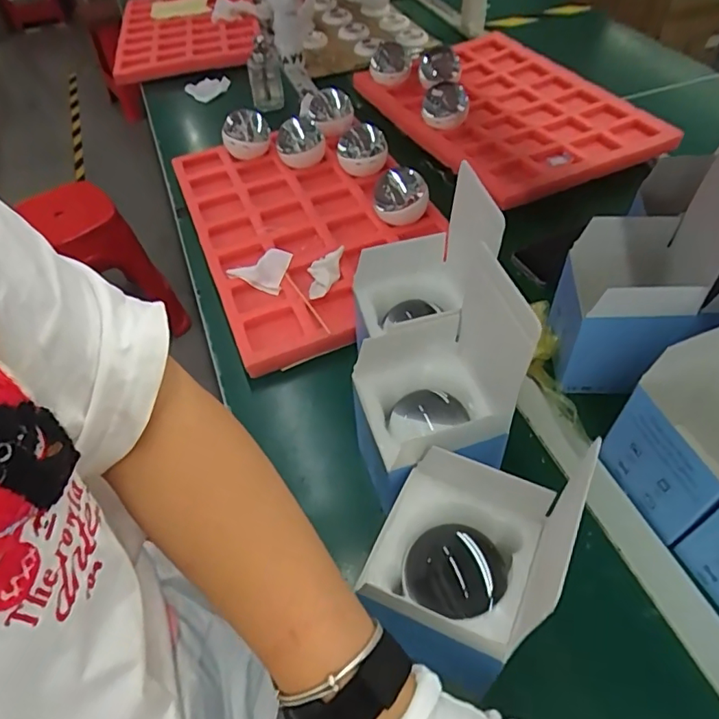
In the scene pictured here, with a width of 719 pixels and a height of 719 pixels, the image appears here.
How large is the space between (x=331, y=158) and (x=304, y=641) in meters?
0.763

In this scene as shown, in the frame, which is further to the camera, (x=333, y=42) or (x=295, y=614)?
(x=333, y=42)

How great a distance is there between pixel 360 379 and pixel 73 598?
11.87 inches

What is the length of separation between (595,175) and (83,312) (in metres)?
0.820

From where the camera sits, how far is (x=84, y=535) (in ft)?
0.681

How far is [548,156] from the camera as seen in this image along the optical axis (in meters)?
0.865

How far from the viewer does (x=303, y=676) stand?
262 millimetres

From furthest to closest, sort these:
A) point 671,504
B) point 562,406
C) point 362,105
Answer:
point 362,105
point 562,406
point 671,504

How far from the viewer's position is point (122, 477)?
281mm

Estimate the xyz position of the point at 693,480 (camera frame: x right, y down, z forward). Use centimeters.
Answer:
(27.2, 9.8, 43.9)

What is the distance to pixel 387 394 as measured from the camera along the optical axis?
0.489 metres

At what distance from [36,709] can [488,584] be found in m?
0.267

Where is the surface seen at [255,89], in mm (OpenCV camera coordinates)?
(-203, -528, 1057)

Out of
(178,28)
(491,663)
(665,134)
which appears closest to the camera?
(491,663)

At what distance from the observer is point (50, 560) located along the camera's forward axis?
188 mm

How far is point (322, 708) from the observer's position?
0.857 feet

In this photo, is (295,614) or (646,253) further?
(646,253)

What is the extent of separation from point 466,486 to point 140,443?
23.1 cm

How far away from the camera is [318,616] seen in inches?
10.72

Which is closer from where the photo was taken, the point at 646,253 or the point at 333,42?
the point at 646,253

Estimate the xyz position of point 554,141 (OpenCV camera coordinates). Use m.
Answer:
(0.319, -0.356, 0.883)

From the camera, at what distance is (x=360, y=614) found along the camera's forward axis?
0.949 ft

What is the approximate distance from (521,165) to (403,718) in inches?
30.94
